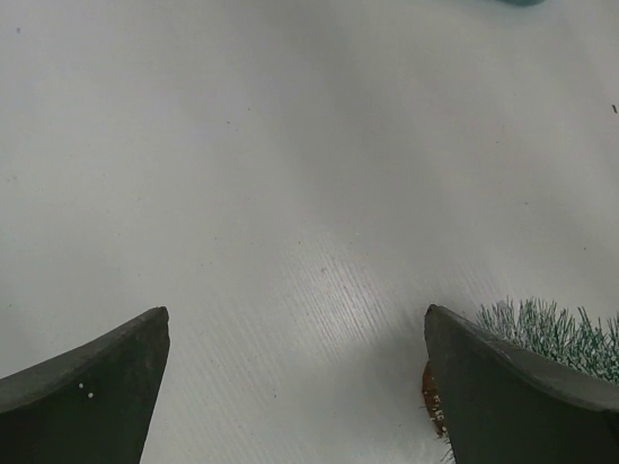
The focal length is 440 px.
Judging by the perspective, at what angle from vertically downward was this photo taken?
22°

